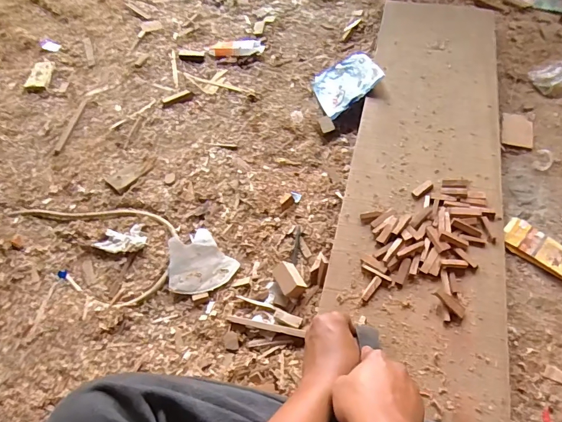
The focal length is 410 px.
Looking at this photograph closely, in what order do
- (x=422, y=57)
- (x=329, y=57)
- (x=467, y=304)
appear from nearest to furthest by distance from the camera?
(x=467, y=304)
(x=422, y=57)
(x=329, y=57)

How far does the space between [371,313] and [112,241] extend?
49.6 centimetres

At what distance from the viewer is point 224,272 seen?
2.425ft

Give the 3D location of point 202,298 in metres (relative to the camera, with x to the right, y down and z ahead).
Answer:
(-0.136, 0.153, 0.720)

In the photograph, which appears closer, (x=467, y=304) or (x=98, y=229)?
(x=467, y=304)

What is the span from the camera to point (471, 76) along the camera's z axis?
86.6 cm

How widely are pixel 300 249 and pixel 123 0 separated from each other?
1.004 m

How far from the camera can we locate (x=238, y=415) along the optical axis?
0.419 m

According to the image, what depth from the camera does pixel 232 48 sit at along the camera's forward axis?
109.5cm

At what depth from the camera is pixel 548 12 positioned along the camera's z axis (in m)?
1.035

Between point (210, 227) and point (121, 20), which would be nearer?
point (210, 227)

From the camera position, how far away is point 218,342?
671 millimetres

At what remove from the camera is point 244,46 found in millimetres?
1089

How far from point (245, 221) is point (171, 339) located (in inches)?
9.69

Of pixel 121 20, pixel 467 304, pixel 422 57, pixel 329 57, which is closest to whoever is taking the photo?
pixel 467 304

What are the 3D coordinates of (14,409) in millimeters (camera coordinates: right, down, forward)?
(-402, 301, 647)

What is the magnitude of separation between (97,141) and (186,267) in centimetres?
41.0

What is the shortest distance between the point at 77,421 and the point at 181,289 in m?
0.345

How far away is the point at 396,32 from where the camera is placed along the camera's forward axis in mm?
965

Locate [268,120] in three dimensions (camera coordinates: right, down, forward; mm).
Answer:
(-28, -209, 948)

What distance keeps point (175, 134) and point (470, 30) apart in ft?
2.434

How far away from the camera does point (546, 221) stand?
0.702m

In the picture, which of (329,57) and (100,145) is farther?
(329,57)
